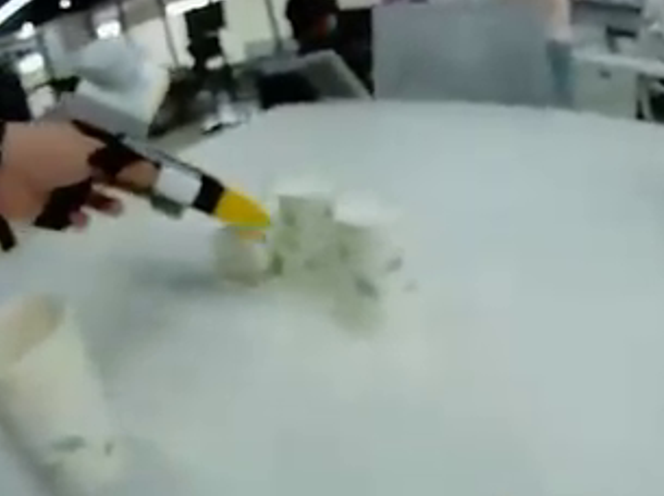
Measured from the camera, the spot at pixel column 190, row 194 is thirteen inches away.
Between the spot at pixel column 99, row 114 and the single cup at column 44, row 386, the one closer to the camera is the single cup at column 44, row 386.
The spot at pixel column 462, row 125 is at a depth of thirty-three inches.
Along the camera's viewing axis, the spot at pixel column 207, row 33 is one hundred seventy-six inches out.
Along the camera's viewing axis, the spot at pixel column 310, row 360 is twelve inches out.
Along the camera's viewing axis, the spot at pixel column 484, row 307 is thirteen inches out.
